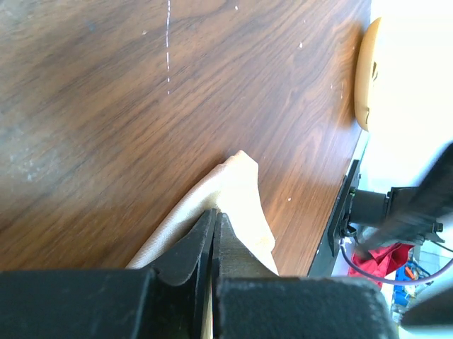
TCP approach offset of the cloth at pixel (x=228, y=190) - 1.6 cm
